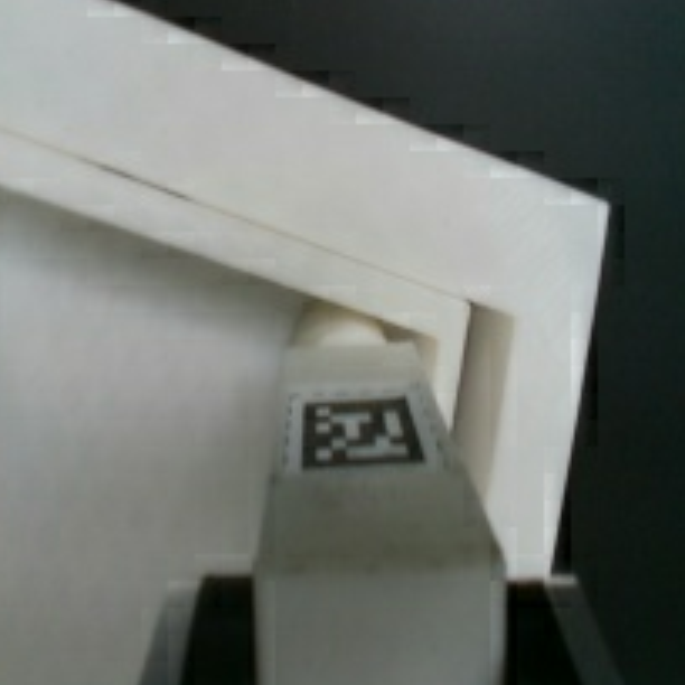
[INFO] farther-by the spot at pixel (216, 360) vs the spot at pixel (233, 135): 3.4 centimeters.
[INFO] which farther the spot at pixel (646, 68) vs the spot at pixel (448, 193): The spot at pixel (646, 68).
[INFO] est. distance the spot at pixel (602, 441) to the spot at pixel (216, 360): 12.0 centimeters.
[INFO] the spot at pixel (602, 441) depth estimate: 16.9 centimeters.
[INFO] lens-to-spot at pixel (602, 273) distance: 16.2 centimeters.
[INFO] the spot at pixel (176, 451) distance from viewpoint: 15.4 centimeters.
